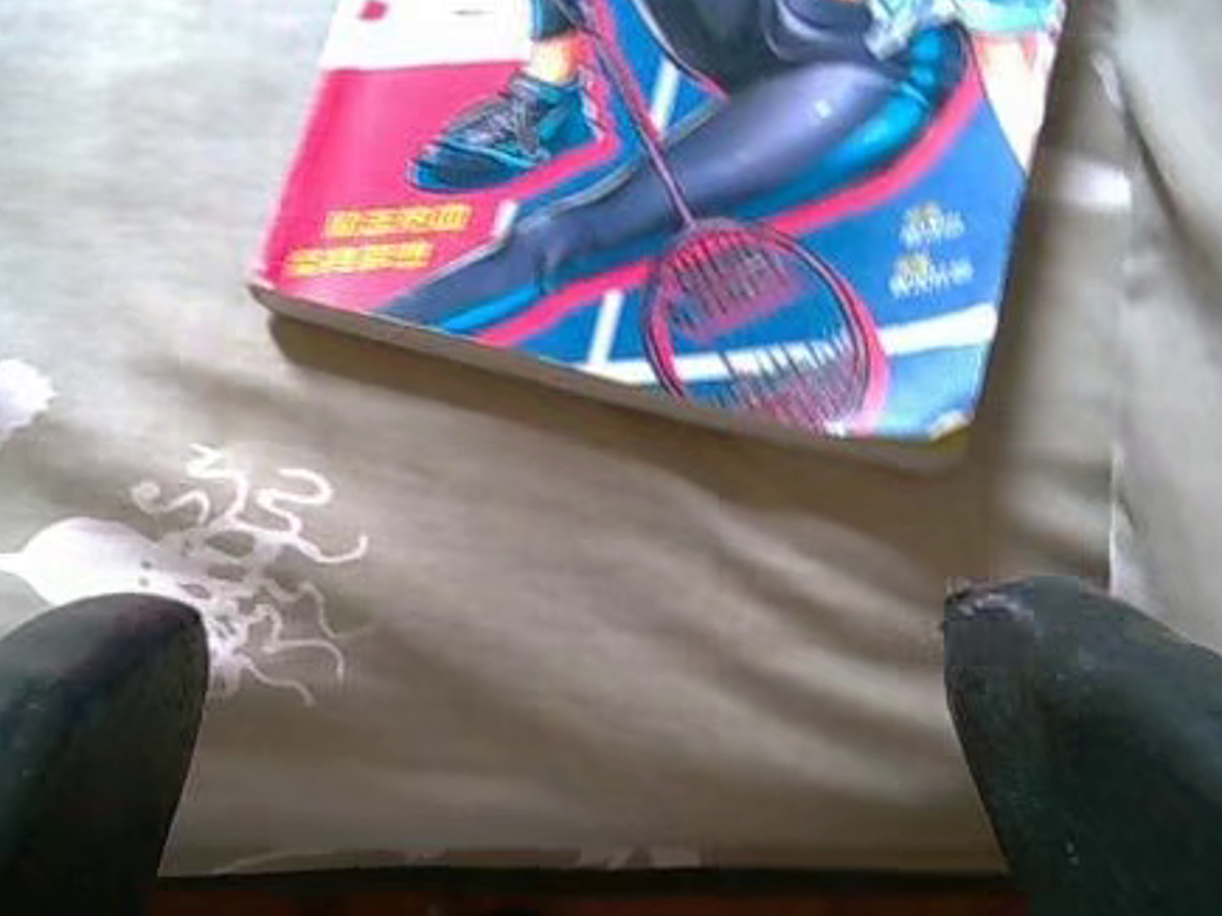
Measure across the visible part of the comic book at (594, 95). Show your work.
Real size ≈ 12.0 cm
Edges: (329, 37), (1023, 191)
Size in the image = √((1023 - 329)² + (191 - 37)²) = 711 px
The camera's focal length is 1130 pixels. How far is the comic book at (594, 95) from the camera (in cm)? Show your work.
Depth = focal length · real size / size in the image = 1130 · 12.0 / 711 = 19.1 cm
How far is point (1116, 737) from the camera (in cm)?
7.5
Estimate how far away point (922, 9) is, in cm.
18.8
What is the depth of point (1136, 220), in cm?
17.4
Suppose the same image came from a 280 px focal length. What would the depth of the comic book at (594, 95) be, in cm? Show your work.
Depth = focal length · real size / size in the image = 280 · 12.0 / 711 = 4.7 cm
